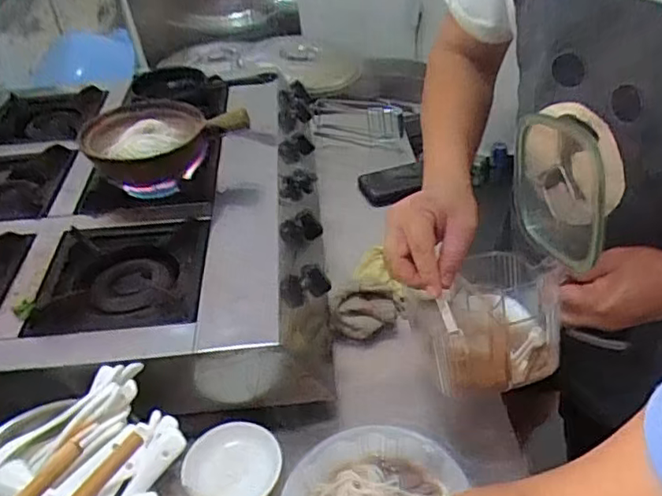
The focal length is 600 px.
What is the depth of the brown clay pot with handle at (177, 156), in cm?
81.5
